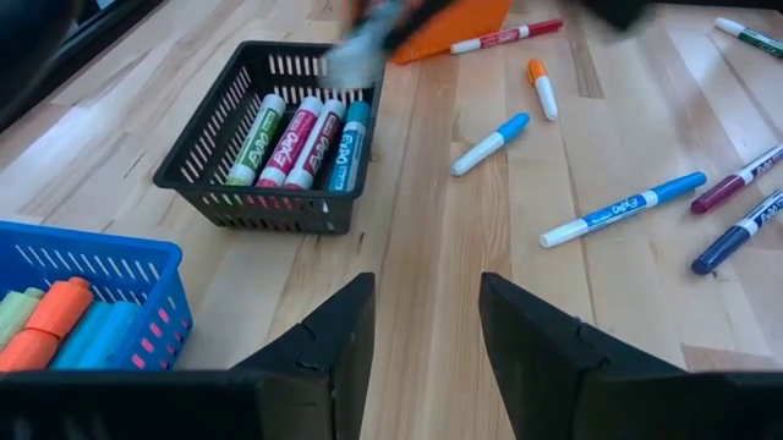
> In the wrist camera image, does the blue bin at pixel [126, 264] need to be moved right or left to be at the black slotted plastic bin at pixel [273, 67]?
right
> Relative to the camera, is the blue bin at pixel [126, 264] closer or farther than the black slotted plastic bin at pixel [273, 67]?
closer
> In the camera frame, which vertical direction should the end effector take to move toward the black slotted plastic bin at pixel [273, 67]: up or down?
up
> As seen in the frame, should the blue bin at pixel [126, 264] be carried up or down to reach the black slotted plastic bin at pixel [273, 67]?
up
